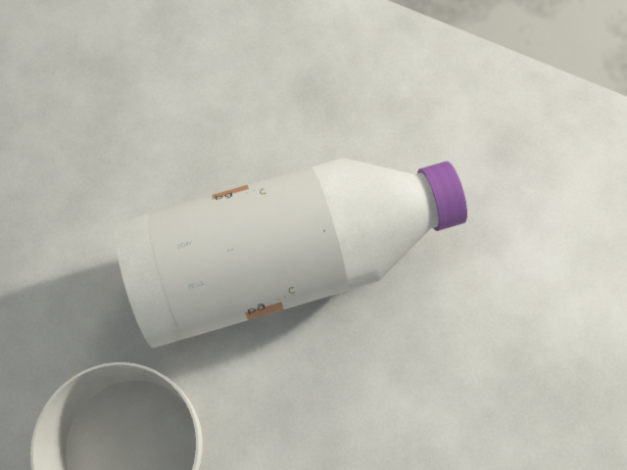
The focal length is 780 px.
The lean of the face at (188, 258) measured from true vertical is 83°.
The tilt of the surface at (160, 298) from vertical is 58°.
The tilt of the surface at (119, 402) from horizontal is 0°.
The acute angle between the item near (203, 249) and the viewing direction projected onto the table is 75°.
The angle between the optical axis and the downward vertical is 16°.
